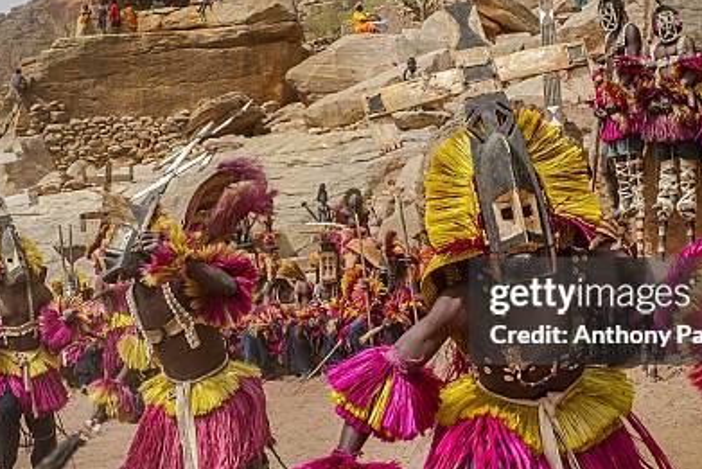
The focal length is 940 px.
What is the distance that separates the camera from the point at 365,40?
25659 millimetres

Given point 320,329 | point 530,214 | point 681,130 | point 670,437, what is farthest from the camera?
point 320,329

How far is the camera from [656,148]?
8.67 meters

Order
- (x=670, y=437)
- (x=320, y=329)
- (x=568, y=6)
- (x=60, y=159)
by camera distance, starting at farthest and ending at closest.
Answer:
(x=60, y=159)
(x=568, y=6)
(x=320, y=329)
(x=670, y=437)

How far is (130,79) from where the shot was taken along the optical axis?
92.7 feet

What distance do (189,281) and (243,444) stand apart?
2.96 feet

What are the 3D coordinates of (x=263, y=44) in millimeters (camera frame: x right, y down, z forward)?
(-2671, -5778, 28405)

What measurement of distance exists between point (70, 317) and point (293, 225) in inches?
320

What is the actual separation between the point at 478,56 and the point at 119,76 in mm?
26286

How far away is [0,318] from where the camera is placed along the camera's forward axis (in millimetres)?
8359

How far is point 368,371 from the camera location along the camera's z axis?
9.92ft

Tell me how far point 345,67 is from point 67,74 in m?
8.75

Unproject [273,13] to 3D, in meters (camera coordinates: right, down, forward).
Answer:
(-2.38, -6.81, 28.80)

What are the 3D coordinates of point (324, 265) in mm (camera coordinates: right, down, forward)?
(-372, 420, 13101)

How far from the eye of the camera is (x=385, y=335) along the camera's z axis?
33.5ft

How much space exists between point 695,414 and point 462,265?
4224 mm

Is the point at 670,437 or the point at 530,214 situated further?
the point at 670,437

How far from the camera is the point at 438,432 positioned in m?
3.19

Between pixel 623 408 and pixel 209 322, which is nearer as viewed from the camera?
pixel 623 408

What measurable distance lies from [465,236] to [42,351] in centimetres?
624

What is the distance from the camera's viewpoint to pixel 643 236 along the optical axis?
8.69 metres

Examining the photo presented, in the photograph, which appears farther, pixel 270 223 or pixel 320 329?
pixel 270 223

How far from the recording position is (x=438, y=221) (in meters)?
3.04
